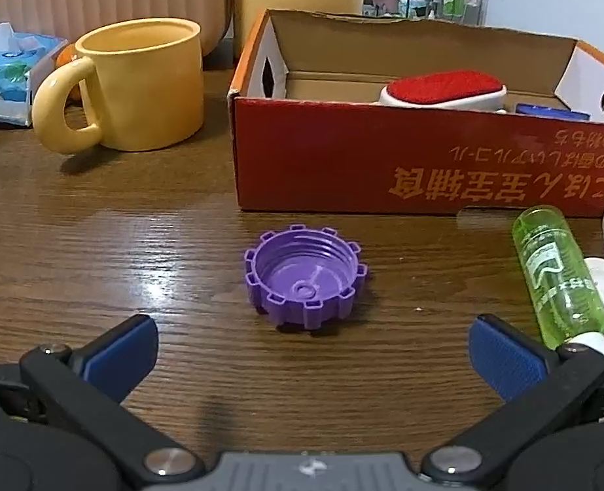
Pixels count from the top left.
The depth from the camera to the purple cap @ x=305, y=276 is 22.8 cm.
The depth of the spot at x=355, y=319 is 22.2 cm.
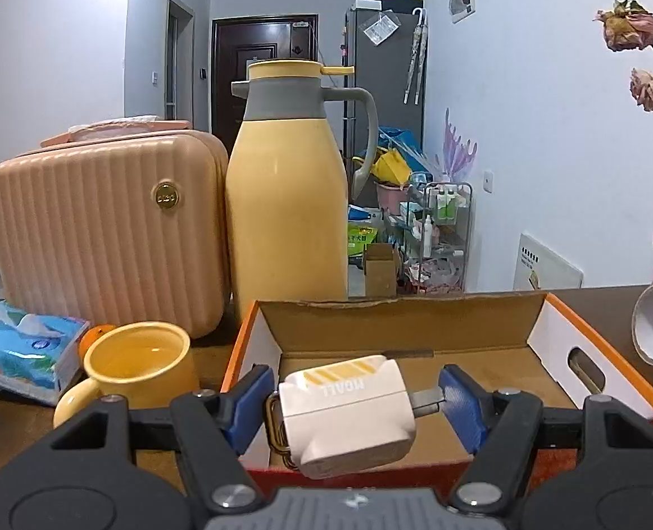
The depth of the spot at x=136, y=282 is 43.0 cm.
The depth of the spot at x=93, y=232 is 40.6 cm.
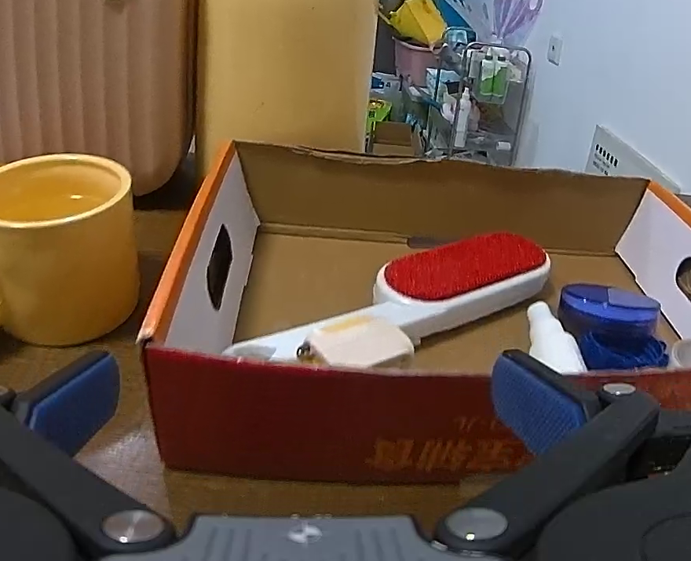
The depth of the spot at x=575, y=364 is 28.2 cm.
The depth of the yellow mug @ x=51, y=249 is 26.1 cm.
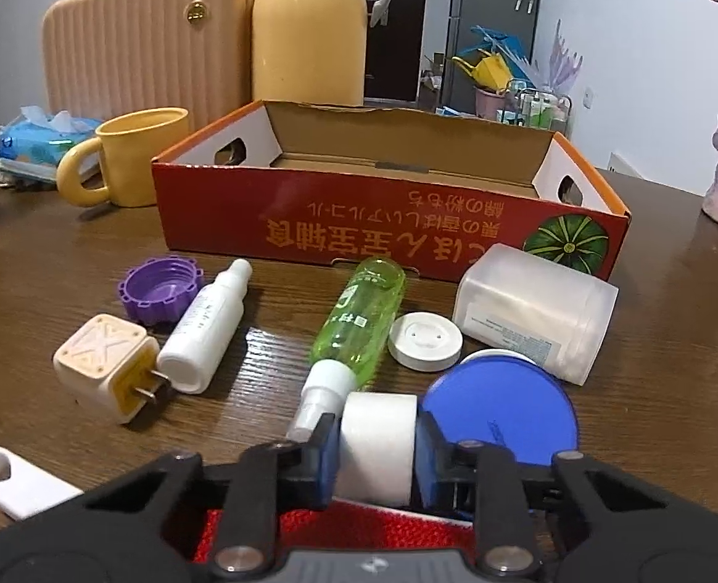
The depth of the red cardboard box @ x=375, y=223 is 28.9 cm.
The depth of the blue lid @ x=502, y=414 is 16.4 cm.
